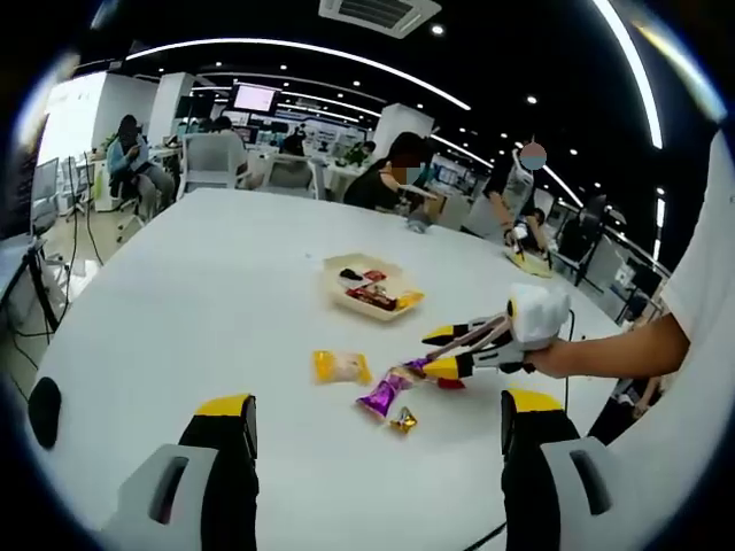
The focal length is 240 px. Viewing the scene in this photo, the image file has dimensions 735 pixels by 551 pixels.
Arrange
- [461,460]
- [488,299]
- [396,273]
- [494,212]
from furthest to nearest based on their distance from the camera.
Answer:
[494,212] > [488,299] > [396,273] > [461,460]

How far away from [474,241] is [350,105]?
18.550 feet

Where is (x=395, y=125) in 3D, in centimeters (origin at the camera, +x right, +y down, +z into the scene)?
(48.5, -353.3, 468.0)

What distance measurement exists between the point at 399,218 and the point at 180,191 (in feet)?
5.310

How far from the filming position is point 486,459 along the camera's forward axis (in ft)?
0.728

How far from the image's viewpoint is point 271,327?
0.330 meters

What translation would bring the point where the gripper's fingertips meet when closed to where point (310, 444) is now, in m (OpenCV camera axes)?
(-0.062, 0.116, 0.079)

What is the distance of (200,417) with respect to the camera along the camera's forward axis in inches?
2.72

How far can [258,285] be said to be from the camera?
403mm

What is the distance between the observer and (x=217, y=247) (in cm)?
46.5

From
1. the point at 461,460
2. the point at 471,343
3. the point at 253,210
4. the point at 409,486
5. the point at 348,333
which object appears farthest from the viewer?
the point at 253,210

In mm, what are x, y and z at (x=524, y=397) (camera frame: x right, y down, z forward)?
(68, 52, 85)

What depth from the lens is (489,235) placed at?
149.0 cm

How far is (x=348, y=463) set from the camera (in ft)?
0.643

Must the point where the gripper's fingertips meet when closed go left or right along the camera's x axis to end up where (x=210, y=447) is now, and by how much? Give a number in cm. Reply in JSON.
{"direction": "left", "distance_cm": 5.4}

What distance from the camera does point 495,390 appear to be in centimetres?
33.6

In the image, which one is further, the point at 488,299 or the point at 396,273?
the point at 488,299

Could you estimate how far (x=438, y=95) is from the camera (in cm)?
374.5

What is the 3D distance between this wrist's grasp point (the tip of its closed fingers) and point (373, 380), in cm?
19.7

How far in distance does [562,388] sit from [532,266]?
1.060 metres

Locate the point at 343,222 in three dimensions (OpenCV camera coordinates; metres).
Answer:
(-0.109, -0.217, 0.860)

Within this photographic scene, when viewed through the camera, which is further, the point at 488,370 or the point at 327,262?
the point at 327,262

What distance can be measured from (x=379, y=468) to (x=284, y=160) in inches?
72.44

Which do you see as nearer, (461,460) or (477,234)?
(461,460)

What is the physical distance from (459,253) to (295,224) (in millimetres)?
652

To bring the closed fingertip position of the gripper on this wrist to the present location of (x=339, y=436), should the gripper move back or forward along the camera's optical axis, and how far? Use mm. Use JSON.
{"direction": "forward", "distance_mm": 97}

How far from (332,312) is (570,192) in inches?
255.29
